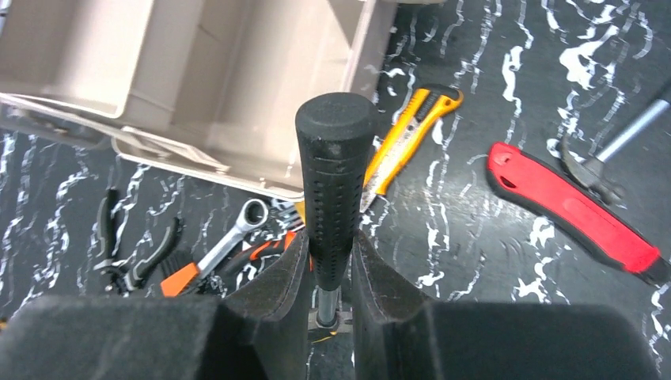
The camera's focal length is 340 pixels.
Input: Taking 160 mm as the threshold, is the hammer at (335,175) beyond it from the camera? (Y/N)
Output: N
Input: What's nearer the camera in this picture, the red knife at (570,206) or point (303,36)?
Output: the red knife at (570,206)
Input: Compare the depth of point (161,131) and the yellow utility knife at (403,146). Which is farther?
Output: the yellow utility knife at (403,146)
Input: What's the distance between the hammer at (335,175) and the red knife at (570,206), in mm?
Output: roughly 254 mm
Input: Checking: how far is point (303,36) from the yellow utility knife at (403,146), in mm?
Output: roughly 179 mm
